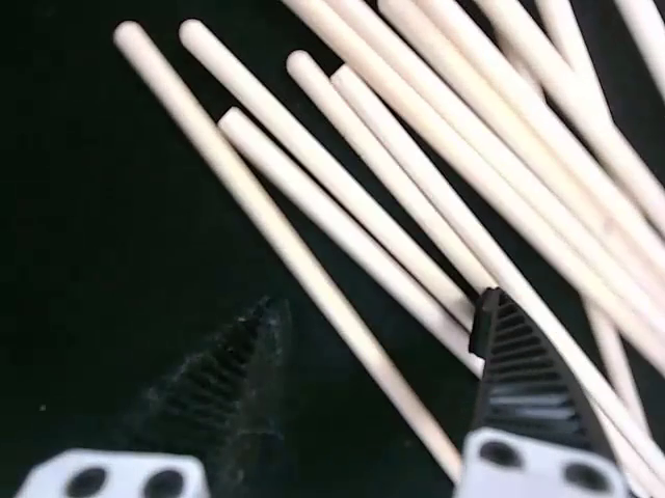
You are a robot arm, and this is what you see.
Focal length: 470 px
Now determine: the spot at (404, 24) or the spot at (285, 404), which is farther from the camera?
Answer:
The spot at (285, 404)
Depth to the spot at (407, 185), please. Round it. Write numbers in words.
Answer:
Twelve centimetres
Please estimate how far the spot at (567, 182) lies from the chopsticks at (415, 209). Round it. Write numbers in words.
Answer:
Four centimetres
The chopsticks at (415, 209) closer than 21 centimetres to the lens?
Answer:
Yes
